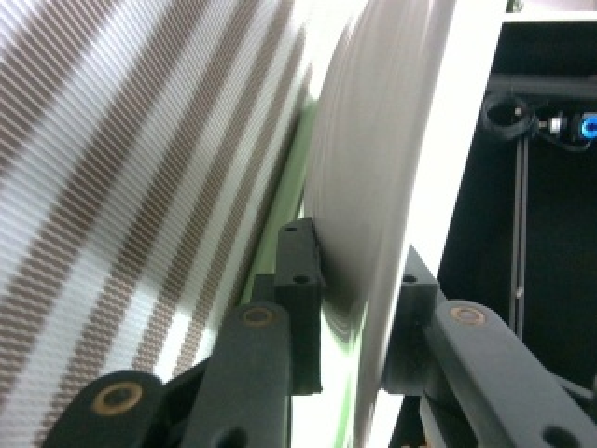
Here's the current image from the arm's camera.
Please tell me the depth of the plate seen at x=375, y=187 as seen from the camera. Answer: I'd say 7.2cm.
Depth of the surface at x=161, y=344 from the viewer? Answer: It's 12.5cm away.
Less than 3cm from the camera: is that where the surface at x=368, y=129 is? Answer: nope
